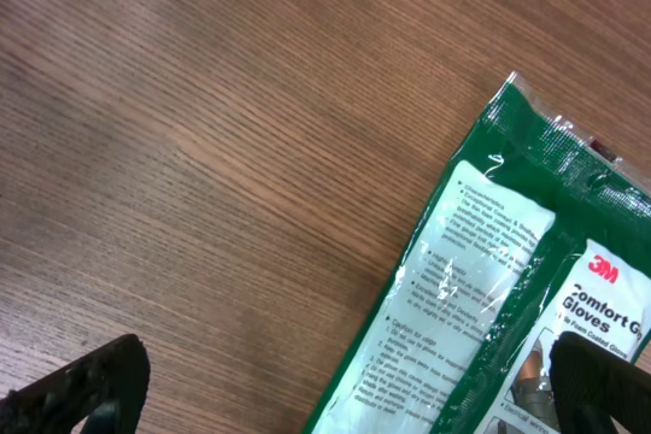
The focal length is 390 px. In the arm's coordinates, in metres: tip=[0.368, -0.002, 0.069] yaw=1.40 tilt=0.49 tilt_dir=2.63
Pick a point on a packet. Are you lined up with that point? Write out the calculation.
Packet: at (552, 242)
Going straight down, the gripper lands at: (317, 293)
Error right in the picture ≈ 0.107 m
Error up in the picture ≈ 0.022 m
Picture right, in the arm's axes = (cos(yaw), sin(yaw)) = (cos(1.40), sin(1.40)) = (0.170, 0.985)
Picture up, in the arm's axes = (-sin(yaw), cos(yaw)) = (-0.985, 0.170)
Move = error right × picture right + error up × picture up = 0.107 × (0.170, 0.985) + 0.022 × (-0.985, 0.170) = (-0.003, 0.109) m
Goal = tip + move = (0.368, -0.002) + (-0.003, 0.109) = (0.365, 0.107) m
Distance to move = √((-0.003)² + 0.109²) = 0.109 m
Lined up (within 0.02 m)? 0.109 ≥ 0.02, so no
